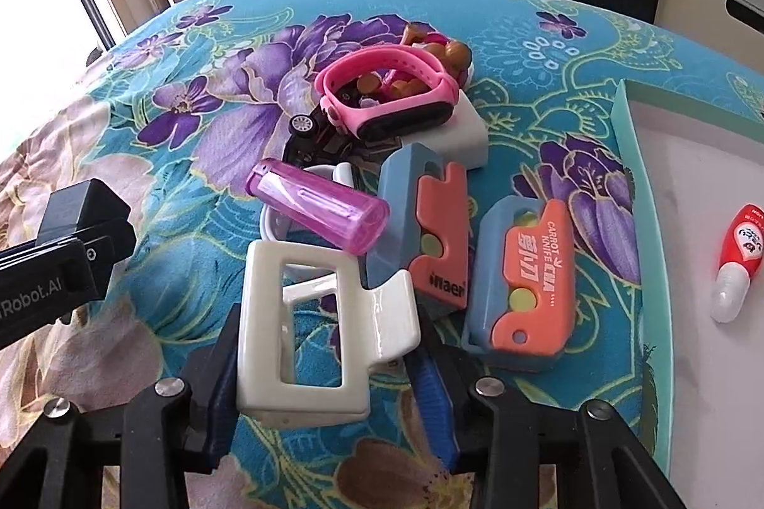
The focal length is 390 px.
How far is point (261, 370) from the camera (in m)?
0.085
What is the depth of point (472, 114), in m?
0.172
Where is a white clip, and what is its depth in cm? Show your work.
Location: (377, 320)
Endpoints: (239, 331), (415, 346)
Size in the image = sqrt((415 - 239)^2 + (346 - 331)^2) = 177 px
True size ≈ 4.3 cm
Distance from the camera = focal length * true size / size in the image = 390 * 4.3 / 177 = 9.5 cm
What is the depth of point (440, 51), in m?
0.200
